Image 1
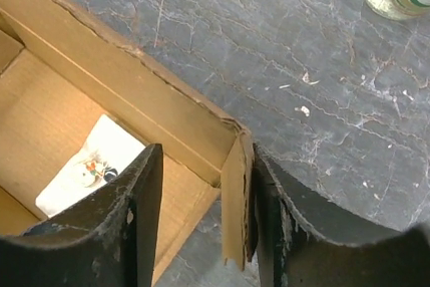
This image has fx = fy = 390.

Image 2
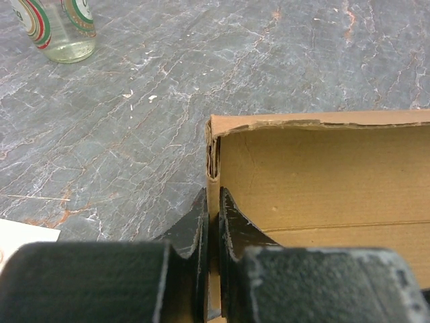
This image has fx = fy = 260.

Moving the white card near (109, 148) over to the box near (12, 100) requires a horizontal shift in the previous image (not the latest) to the left.
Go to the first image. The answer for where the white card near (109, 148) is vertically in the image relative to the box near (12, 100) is down.
